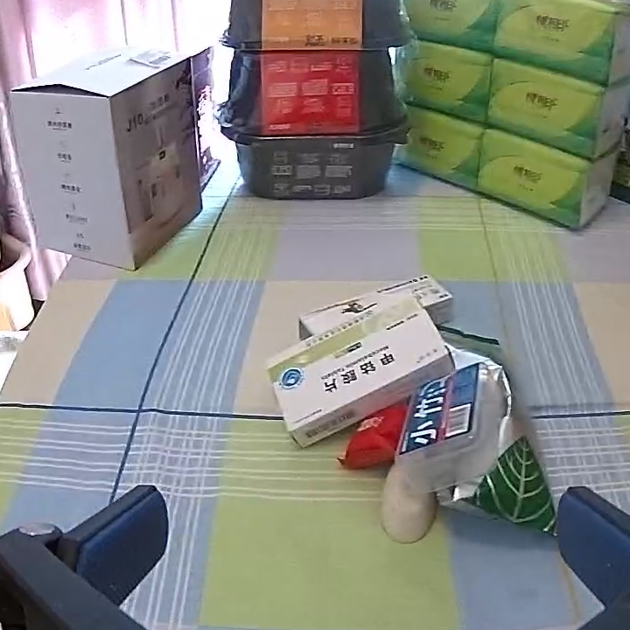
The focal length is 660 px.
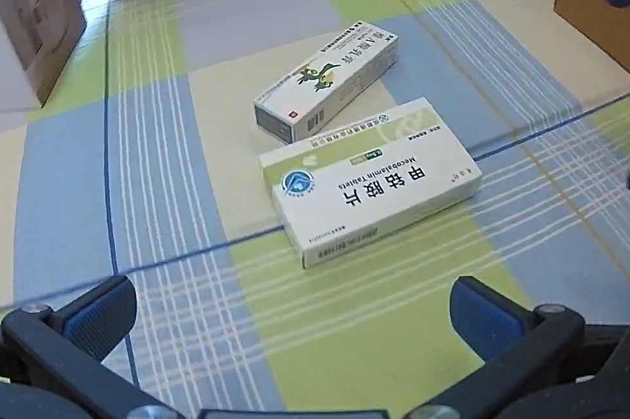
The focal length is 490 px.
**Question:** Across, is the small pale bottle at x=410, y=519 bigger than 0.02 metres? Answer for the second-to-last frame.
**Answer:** yes

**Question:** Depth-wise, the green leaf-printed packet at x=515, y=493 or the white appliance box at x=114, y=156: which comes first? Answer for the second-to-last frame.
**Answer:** The green leaf-printed packet is nearer the lens.

